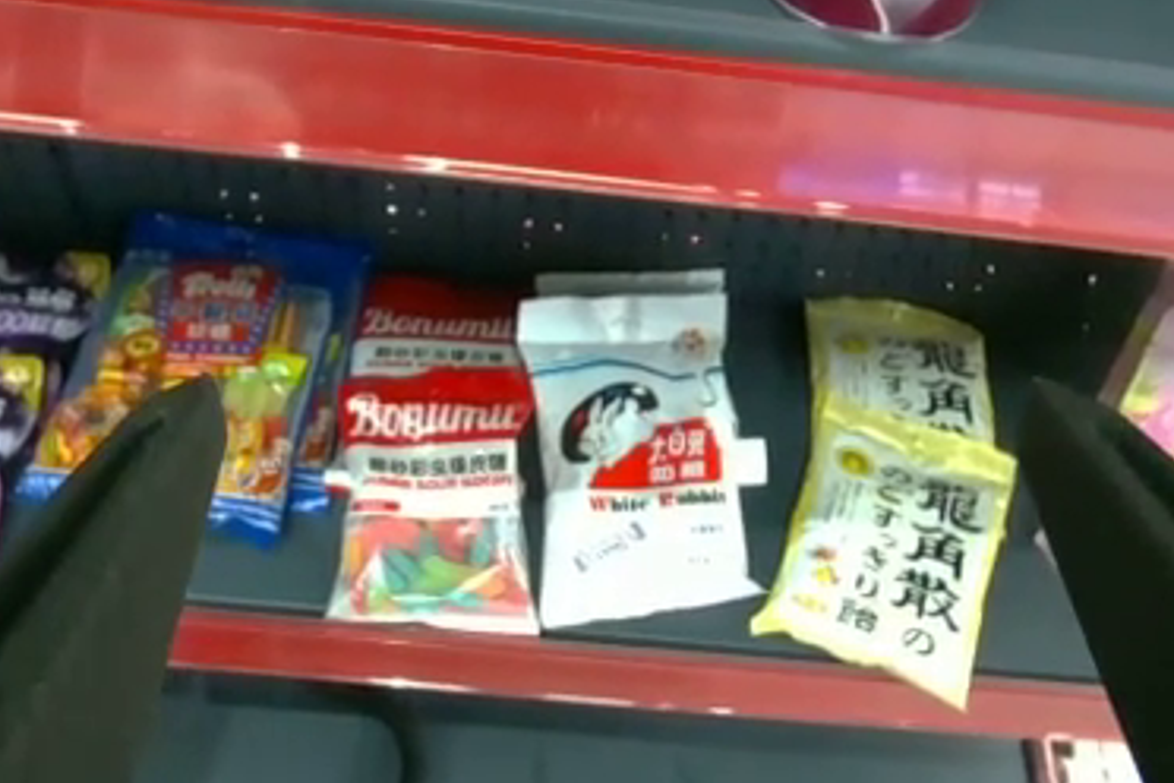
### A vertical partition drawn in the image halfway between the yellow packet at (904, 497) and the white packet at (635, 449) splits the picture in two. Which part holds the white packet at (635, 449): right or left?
left

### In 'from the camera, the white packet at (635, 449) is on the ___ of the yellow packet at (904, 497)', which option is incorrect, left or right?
right

